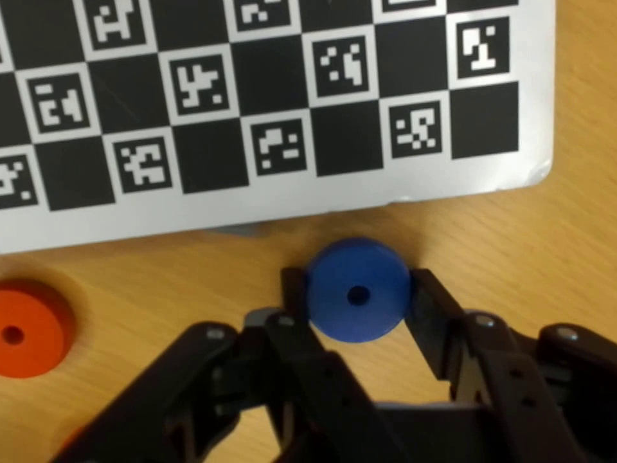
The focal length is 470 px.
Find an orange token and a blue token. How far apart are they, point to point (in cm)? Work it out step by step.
Orange token: pixel (13, 351), depth ≈ 16.5 cm
Blue token: pixel (358, 273), depth ≈ 15.9 cm
Gap in the image plane ≈ 12.3 cm
Depth gap = 16.5 - 15.9 = 0.6 cm
Straight-line distance = √(gap in the image plane² + depth gap²) = √(12.3² + 0.6²) = 12.3 cm
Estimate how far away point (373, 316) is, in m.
0.163
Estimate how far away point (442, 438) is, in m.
0.087
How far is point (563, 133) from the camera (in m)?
0.159
